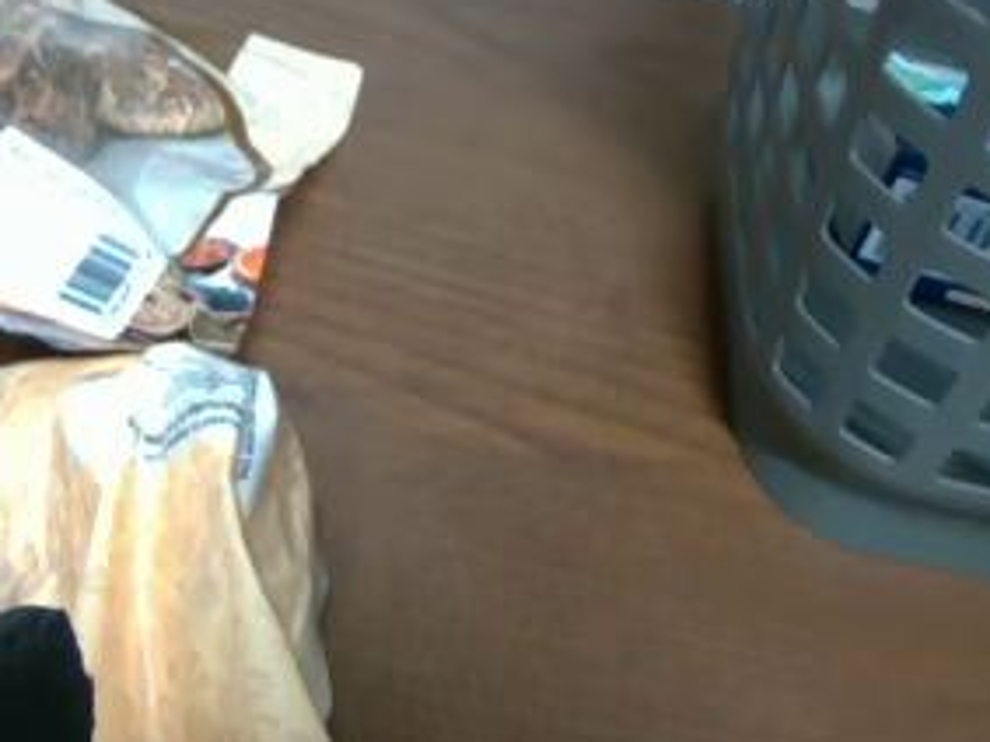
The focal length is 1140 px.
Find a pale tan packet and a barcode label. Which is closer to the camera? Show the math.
Pale tan packet: pixel (120, 449), depth ≈ 22.0 cm
Barcode label: pixel (29, 236), depth ≈ 27.1 cm
Comparison: 22.0 < 27.1
Closer: pale tan packet
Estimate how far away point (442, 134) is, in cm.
42.9
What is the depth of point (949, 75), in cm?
24.2
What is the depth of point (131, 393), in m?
0.230
